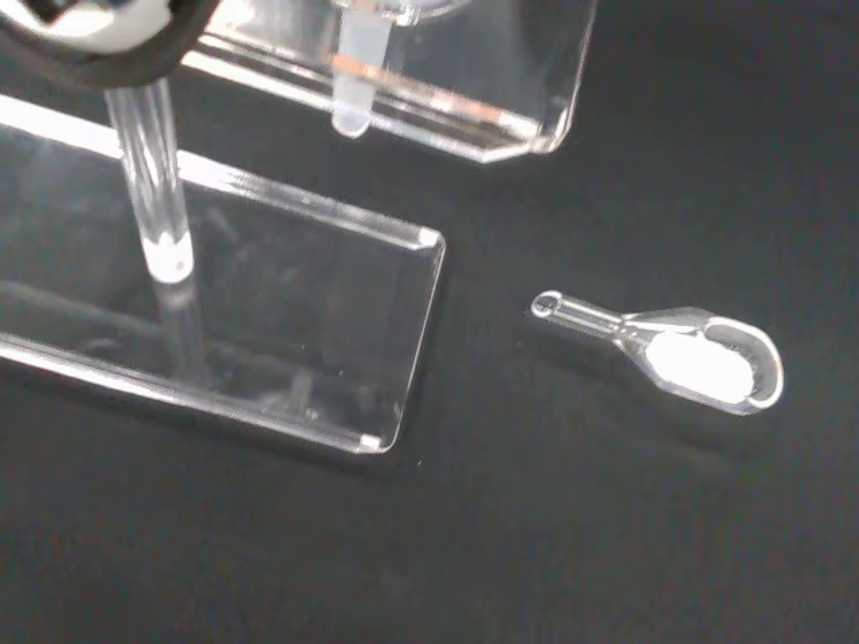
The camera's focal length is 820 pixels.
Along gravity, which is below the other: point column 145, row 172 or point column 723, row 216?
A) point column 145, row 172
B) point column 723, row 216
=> B) point column 723, row 216
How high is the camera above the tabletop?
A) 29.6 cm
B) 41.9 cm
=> A) 29.6 cm
